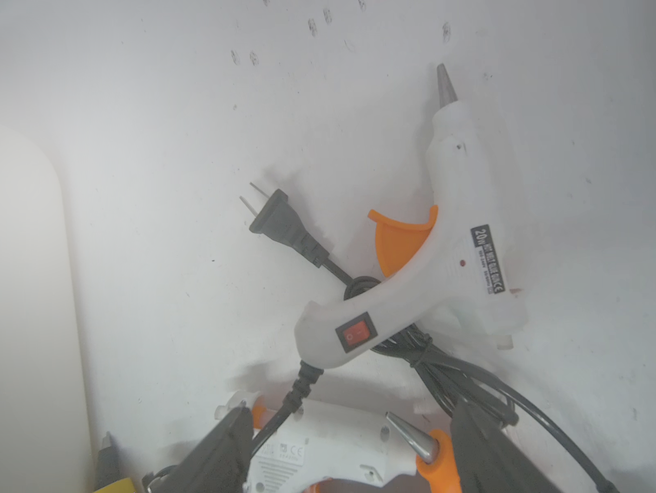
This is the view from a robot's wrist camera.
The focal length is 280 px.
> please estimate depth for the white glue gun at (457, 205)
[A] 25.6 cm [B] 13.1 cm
[B]
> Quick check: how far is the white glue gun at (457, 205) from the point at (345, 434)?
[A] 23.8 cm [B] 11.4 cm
[B]
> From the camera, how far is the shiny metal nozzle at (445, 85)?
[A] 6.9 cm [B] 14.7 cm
[B]
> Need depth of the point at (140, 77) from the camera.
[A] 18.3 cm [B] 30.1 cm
[A]
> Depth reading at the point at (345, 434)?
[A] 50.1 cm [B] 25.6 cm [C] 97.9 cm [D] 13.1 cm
[D]
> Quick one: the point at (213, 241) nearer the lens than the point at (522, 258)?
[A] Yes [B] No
[B]
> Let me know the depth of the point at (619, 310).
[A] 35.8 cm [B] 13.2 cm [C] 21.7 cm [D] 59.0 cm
[B]
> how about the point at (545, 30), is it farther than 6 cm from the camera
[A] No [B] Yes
[B]
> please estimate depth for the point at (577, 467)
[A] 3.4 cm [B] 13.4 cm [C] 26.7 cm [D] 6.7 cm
[B]
